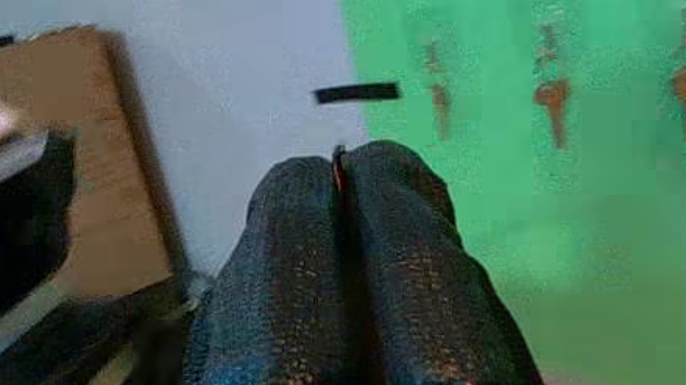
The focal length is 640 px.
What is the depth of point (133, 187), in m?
0.900
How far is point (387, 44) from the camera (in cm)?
53.8
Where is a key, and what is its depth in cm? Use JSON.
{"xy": [554, 92], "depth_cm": 44.0}
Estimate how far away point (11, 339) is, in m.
0.166
